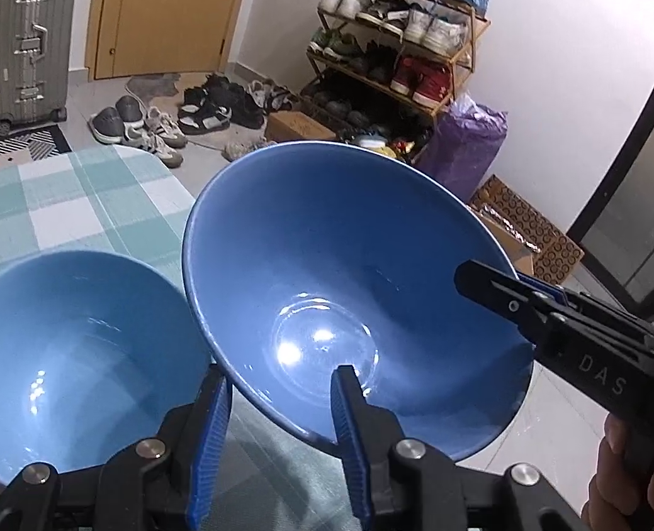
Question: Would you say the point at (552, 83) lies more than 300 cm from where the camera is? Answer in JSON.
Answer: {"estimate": false}

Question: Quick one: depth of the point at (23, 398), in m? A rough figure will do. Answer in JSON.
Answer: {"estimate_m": 0.21}

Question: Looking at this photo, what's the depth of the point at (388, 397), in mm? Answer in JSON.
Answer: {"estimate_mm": 193}

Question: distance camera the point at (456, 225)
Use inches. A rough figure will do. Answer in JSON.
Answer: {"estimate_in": 9}

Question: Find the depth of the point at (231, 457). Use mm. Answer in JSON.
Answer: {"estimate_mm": 282}

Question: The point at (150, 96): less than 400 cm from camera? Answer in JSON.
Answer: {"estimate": true}

